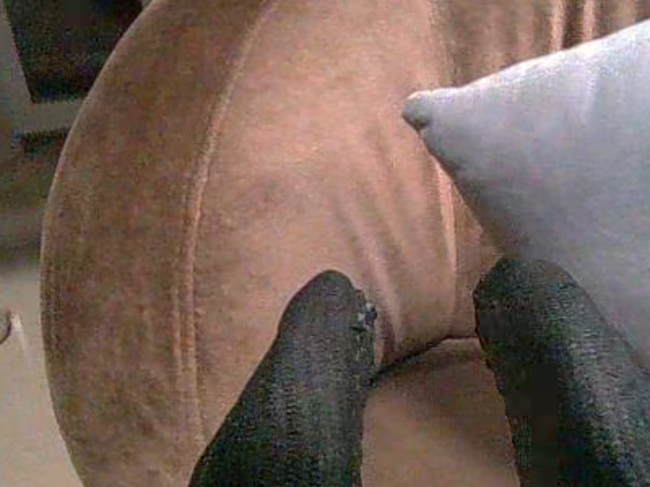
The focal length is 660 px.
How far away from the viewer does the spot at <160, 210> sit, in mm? ~340 millimeters.
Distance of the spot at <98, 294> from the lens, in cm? ~33 centimeters.
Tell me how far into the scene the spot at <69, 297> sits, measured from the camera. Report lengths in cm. ~34 centimeters.
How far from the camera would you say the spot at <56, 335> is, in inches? ~13 inches.
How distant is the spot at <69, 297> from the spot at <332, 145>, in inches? ~7 inches.
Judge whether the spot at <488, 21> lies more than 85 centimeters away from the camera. Nope.
